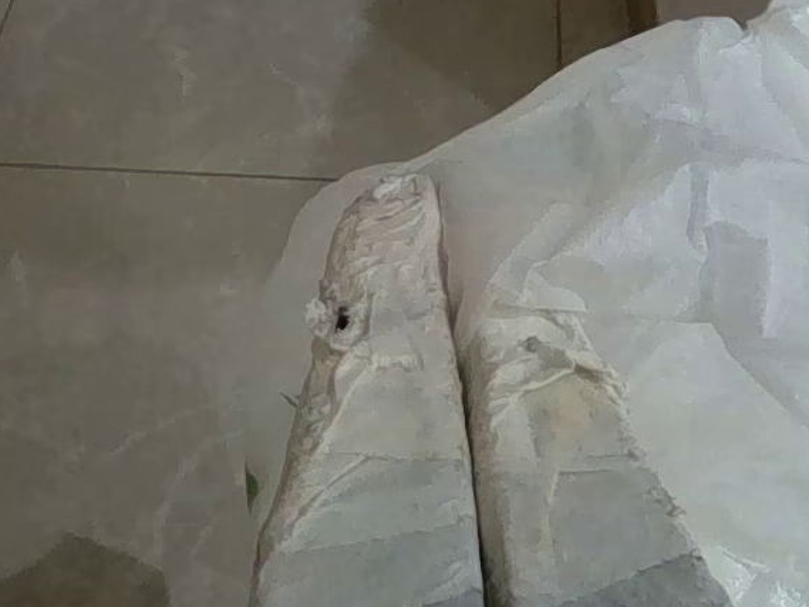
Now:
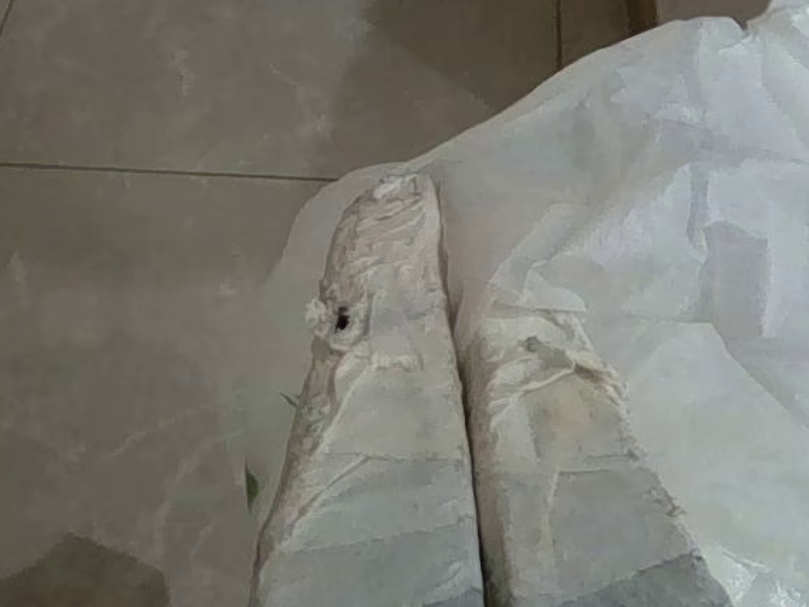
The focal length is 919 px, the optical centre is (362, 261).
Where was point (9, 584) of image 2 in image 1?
[9, 584]
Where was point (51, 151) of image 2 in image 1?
[52, 151]
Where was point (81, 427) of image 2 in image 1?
[82, 426]
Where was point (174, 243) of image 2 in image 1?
[174, 243]
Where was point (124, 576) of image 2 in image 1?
[124, 575]
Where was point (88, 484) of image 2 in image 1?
[89, 483]
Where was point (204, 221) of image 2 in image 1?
[204, 220]
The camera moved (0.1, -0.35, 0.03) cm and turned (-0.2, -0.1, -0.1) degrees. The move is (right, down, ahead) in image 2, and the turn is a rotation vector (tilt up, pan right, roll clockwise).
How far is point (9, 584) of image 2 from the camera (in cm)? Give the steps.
In image 1: (9, 584)
Lens distortion: small
With the camera's turn undone = (9, 584) rotated by (0.2, 0.1, 0.1) degrees = (11, 580)
Parallax in y = 580 - 584 = -4 px, too small to triangulate
Depth ≈ 71.7 cm
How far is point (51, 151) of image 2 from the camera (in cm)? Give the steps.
In image 1: (52, 151)
Lens distortion: small
With the camera's turn undone = (52, 151) rotated by (0.2, 0.1, 0.1) degrees = (54, 147)
Parallax in y = 147 - 151 = -4 px, too small to triangulate
Depth ≈ 92.7 cm
